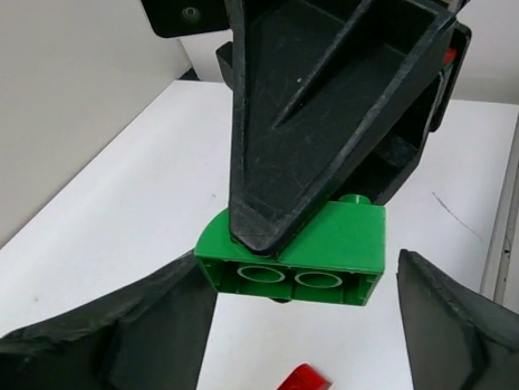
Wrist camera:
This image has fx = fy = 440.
From the wrist camera view, how far is the green lego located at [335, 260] from the fingertips?
[1] 4.3 centimetres
[2] 1.0 centimetres
[3] 0.5 centimetres
[4] 2.1 centimetres
1
